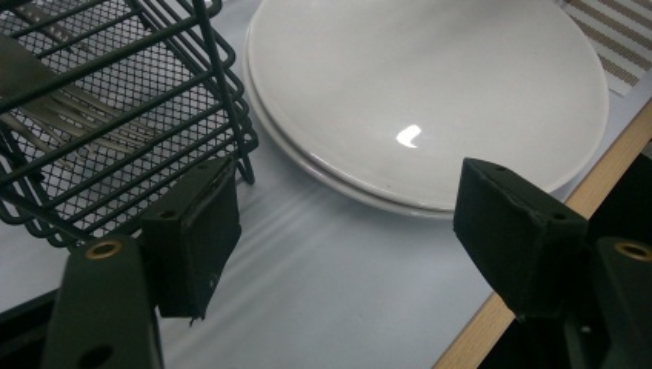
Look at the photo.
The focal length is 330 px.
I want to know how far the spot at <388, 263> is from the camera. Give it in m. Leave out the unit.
0.16

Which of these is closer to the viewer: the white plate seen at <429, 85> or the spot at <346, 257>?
spot at <346, 257>

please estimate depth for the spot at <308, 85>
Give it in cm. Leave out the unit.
19

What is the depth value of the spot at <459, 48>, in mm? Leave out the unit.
218

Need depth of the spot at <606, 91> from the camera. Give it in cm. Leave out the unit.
19

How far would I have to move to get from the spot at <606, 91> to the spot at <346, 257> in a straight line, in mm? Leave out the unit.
175

